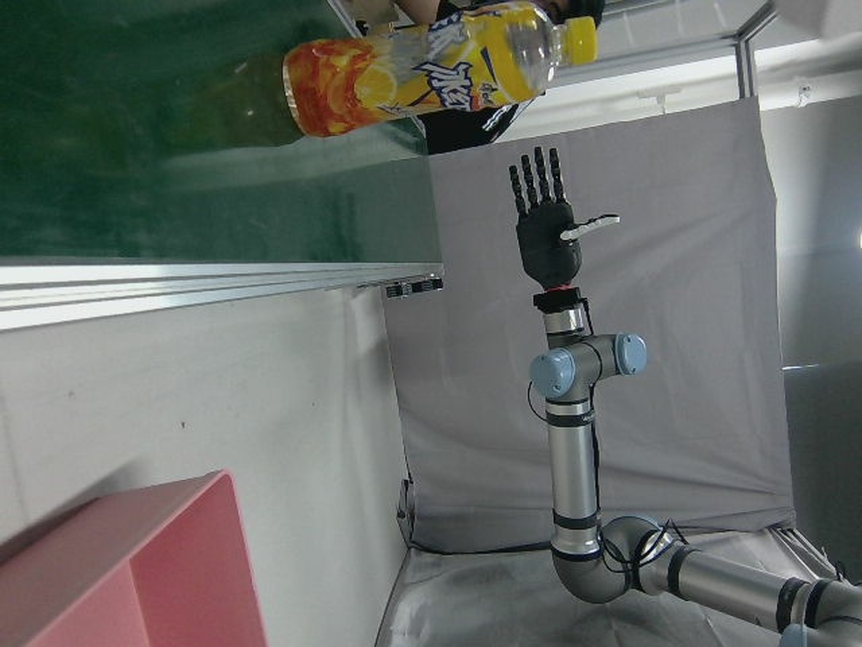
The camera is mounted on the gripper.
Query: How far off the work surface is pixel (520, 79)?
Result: 163 mm.
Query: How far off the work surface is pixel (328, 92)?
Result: 29 mm.
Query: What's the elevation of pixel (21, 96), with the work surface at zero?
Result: 0 mm.
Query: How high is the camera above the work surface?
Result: 142 mm.
